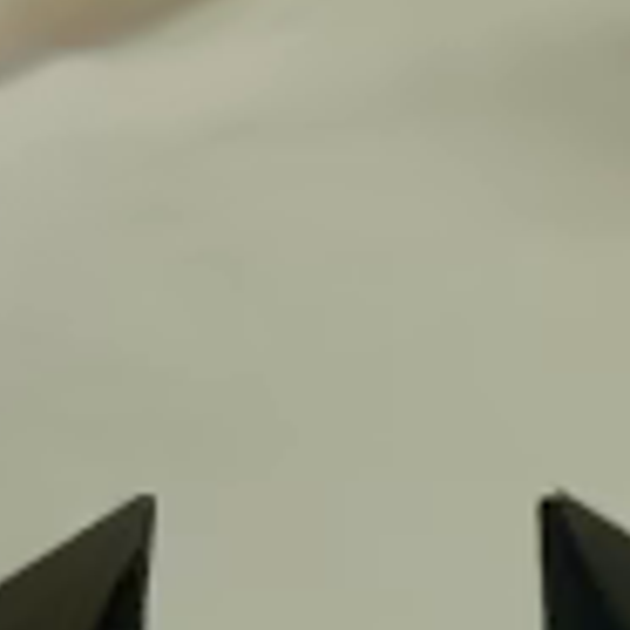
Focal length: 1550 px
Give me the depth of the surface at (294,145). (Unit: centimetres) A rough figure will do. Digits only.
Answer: 28
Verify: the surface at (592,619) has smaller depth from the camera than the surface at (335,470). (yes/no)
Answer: Yes.
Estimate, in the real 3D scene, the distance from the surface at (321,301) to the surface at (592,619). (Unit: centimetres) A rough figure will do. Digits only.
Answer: 13
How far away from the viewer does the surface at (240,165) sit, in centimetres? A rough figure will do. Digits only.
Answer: 29
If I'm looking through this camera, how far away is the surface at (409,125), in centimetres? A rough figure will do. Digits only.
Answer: 26
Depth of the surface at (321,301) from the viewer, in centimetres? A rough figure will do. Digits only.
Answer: 29
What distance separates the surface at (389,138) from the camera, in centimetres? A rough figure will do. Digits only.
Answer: 27
